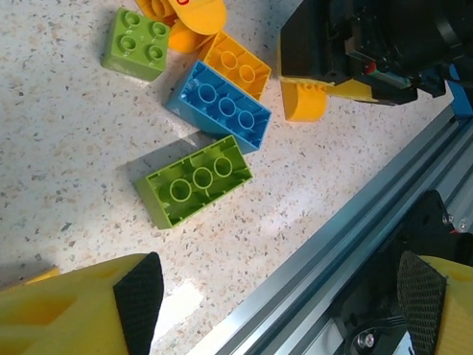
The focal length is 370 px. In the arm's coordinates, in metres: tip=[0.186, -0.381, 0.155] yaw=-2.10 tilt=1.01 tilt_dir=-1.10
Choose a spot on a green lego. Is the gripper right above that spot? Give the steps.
Green lego: pixel (195, 181)
Spot straight below the gripper: (107, 266)
Offset right in the picture: about 0.035 m
Offset up in the picture: about 0.047 m
Picture right, in the arm's axes = (cos(yaw), sin(yaw)) = (cos(-2.10), sin(-2.10)) = (-0.505, -0.863)
Picture up, in the arm's axes = (-sin(yaw), cos(yaw)) = (0.863, -0.505)
Move = offset right * picture right + offset up * picture up = 0.035 * (-0.505, -0.863) + 0.047 * (0.863, -0.505) = (0.023, -0.054) m
Target = tip + move = (0.186, -0.381) + (0.023, -0.054) = (0.209, -0.435) m
Distance to move = sqrt(0.023^2 + (-0.054)^2) = 0.059 m
Lined up (within 0.02 m)? 0.059 >= 0.02, so no
